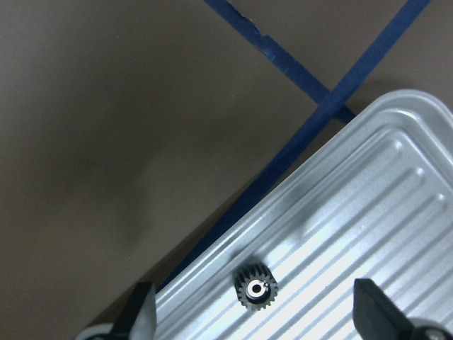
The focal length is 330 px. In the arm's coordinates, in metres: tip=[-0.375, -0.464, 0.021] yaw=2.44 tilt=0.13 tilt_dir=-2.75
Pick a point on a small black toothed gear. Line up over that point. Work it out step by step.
Small black toothed gear: at (255, 285)
Where the gripper would land: (249, 281)
Offset right in the picture ≈ 0.003 m
Offset up in the picture ≈ -0.002 m
Picture right, in the arm's axes = (cos(yaw), sin(yaw)) = (cos(2.44), sin(2.44)) = (-0.764, 0.645)
Picture up, in the arm's axes = (-sin(yaw), cos(yaw)) = (-0.645, -0.764)
Move = offset right × picture right + offset up × picture up = 0.003 × (-0.764, 0.645) + (-0.002) × (-0.645, -0.764) = (-0.001, 0.003) m
Target = tip + move = (-0.375, -0.464) + (-0.001, 0.003) = (-0.376, -0.461) m
Length of the move = √((-0.001)² + 0.003²) = 0.003 m
Lined up before moving (within 0.02 m)? 0.003 < 0.02, so yes
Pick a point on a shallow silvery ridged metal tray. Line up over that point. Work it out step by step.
Shallow silvery ridged metal tray: at (364, 210)
Where the gripper would land: (249, 281)
Offset right in the picture ≈ 0.067 m
Offset up in the picture ≈ 0.034 m
Picture right, in the arm's axes = (cos(yaw), sin(yaw)) = (cos(2.44), sin(2.44)) = (-0.764, 0.645)
Picture up, in the arm's axes = (-sin(yaw), cos(yaw)) = (-0.645, -0.764)
Move = offset right × picture right + offset up × picture up = 0.067 × (-0.764, 0.645) + 0.034 × (-0.645, -0.764) = (-0.073, 0.017) m
Target = tip + move = (-0.375, -0.464) + (-0.073, 0.017) = (-0.448, -0.447) m
Length of the move = √((-0.073)² + 0.017²) = 0.075 m
Lined up before moving (within 0.02 m)? 0.075 ≥ 0.02, so no
